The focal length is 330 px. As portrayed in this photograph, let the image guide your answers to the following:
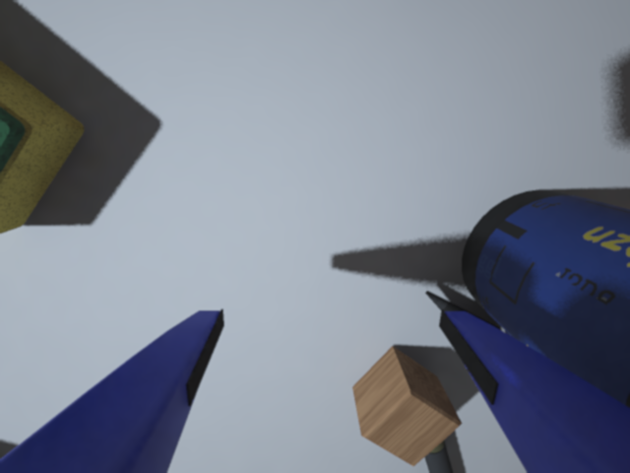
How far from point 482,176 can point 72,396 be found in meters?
0.25

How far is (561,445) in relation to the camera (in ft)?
0.21

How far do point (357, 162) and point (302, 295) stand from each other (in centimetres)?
7.2

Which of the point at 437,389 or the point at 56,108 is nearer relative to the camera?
the point at 56,108

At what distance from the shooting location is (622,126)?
151 mm

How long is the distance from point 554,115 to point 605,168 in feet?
0.12

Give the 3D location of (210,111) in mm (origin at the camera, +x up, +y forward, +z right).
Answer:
(53, 144, -45)

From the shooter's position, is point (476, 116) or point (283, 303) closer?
point (476, 116)

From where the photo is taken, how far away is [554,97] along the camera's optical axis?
5.75 inches

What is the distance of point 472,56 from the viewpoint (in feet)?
0.46

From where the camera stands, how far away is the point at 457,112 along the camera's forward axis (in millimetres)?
147

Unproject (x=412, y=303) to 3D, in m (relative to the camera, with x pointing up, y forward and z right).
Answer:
(-0.035, 0.175, 0.051)

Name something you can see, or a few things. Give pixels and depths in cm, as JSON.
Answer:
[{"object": "cube", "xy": [404, 407], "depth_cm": 15.3}]

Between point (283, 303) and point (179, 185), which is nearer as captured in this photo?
point (179, 185)

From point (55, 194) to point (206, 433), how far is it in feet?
0.50

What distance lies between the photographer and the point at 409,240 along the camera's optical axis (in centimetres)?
16.5

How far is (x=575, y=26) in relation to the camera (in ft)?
0.45

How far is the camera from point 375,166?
0.502 ft
